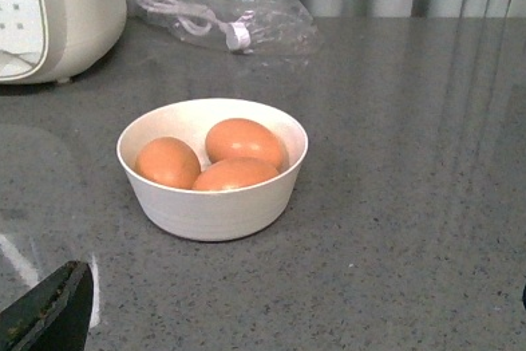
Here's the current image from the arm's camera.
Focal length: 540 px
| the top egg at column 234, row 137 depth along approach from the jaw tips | 24 cm. |
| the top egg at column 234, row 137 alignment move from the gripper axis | 2 cm left, then 10 cm down. |
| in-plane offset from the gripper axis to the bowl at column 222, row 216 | 3 cm left, then 11 cm down. |
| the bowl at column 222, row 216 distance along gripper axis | 17 cm. |
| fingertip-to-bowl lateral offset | 3 cm left. |
